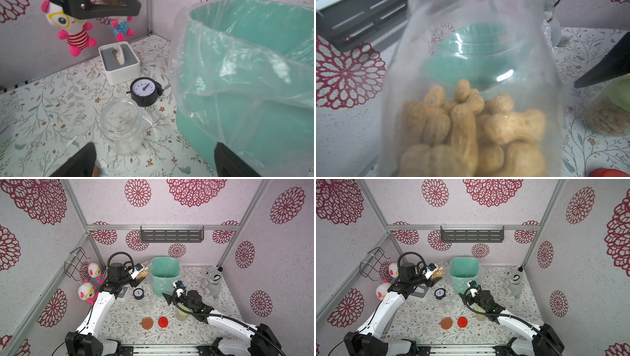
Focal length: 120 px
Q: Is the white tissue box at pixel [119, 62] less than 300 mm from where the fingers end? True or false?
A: false
